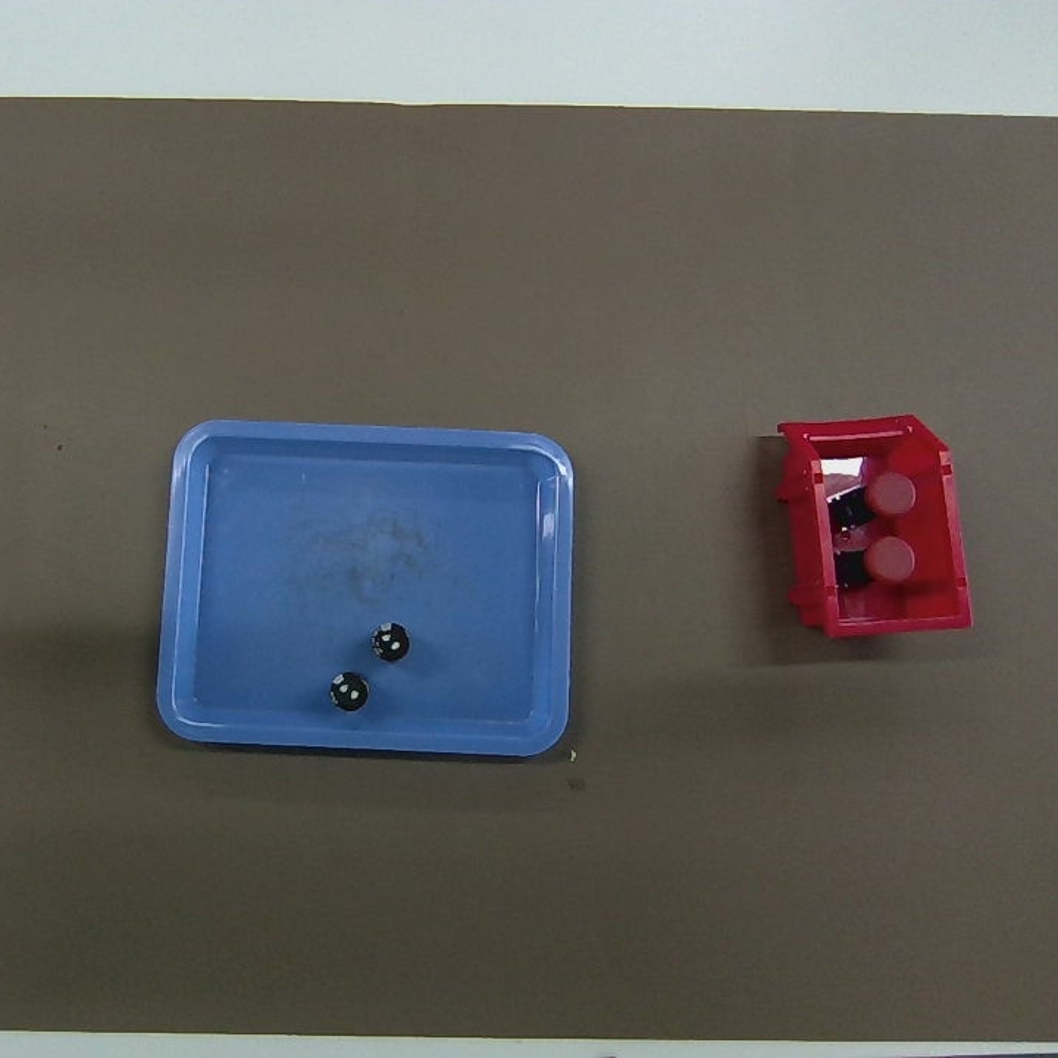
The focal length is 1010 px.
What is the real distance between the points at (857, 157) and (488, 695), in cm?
57.7
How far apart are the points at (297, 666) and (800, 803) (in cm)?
43.3
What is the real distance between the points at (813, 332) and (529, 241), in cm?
26.0
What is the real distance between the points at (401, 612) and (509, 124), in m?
0.443
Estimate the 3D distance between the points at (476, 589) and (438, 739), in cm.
12.8
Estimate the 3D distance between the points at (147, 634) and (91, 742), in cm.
10.1
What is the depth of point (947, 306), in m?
0.881
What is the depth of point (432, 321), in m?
0.881
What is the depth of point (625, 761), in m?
0.838
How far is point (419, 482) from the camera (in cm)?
85.9
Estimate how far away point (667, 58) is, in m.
0.913
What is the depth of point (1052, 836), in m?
0.833
